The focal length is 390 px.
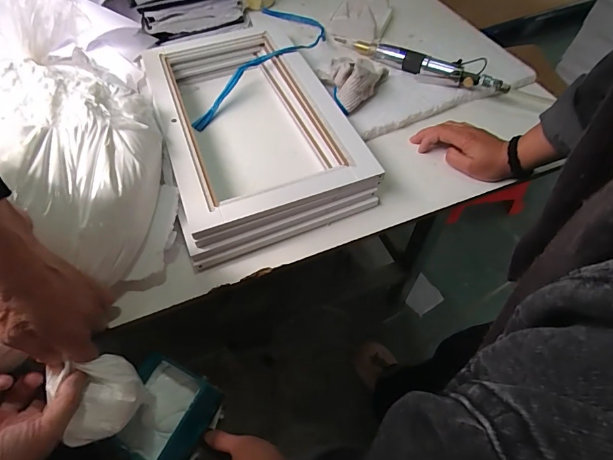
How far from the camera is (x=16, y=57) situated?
1.806 feet

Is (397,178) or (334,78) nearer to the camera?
(397,178)

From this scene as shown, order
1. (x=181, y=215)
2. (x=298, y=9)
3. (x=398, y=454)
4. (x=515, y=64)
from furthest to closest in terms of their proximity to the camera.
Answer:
(x=298, y=9)
(x=515, y=64)
(x=181, y=215)
(x=398, y=454)

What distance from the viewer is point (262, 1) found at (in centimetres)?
81.7

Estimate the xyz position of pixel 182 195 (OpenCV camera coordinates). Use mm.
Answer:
(-158, -45, 497)

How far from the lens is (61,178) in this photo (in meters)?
0.429

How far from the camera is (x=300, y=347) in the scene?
1.110 metres

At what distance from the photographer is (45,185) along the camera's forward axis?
41.5 cm

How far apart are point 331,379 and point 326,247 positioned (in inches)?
27.99

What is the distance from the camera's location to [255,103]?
678mm

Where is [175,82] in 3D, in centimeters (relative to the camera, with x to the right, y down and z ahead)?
(-22.4, -25.2, 66.5)

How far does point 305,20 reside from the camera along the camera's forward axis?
30.99 inches

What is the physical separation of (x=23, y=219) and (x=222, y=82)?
1.485 feet

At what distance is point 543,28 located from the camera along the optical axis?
82.87 inches

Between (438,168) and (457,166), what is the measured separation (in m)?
0.028

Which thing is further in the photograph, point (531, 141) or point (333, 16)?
point (333, 16)

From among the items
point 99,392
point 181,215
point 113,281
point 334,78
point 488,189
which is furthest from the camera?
point 334,78

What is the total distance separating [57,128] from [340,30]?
0.547 meters

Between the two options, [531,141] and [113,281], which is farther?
[531,141]

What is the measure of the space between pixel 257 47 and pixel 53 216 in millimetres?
482

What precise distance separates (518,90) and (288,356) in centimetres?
85.8

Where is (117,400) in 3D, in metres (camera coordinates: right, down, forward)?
(-0.191, 0.172, 0.393)

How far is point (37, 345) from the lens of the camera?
0.358 metres
